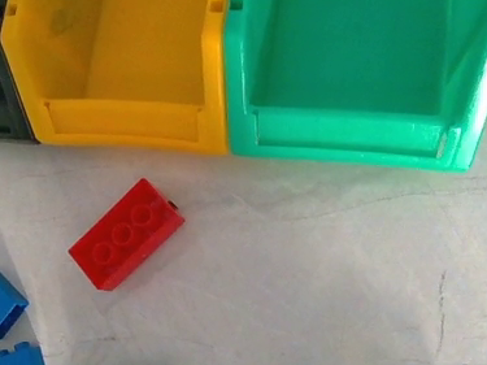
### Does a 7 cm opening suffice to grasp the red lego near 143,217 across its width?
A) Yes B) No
A) Yes

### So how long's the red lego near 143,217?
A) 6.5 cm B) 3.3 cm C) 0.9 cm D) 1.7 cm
A) 6.5 cm

